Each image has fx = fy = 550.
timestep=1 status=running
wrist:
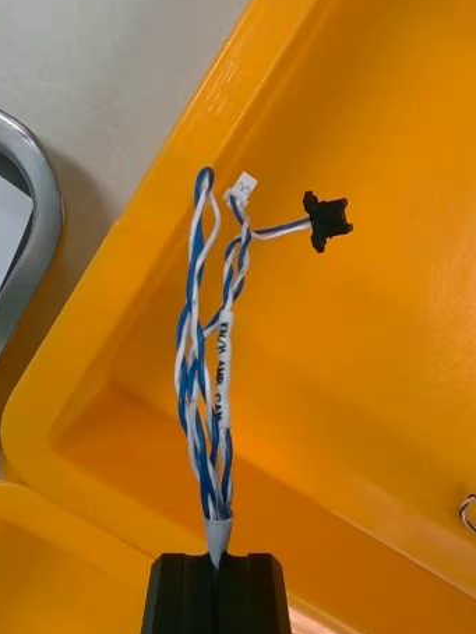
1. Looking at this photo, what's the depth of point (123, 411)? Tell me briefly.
Maybe 23.2 centimetres.
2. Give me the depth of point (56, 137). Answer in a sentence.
It's 22.3 centimetres away.
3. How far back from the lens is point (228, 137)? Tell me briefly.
15.9 centimetres.
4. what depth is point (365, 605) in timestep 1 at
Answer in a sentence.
Point (365, 605) in timestep 1 sits about 21.6 centimetres away.
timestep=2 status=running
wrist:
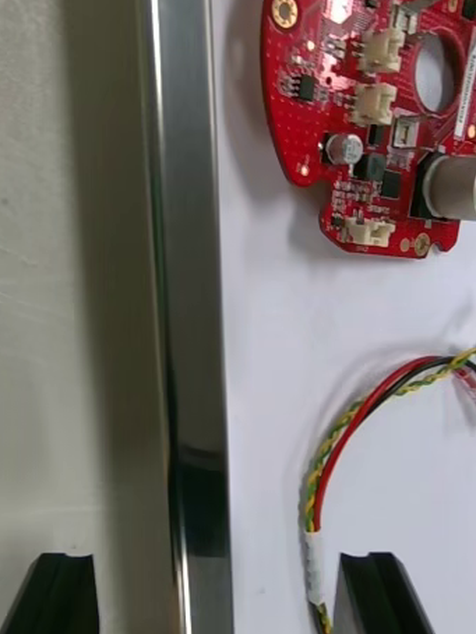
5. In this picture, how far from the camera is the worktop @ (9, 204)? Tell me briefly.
10.5 centimetres, roughly.
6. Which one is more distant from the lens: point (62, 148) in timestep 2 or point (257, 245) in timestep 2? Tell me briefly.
point (257, 245) in timestep 2
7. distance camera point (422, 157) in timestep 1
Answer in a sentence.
It's about 22.2 centimetres away.
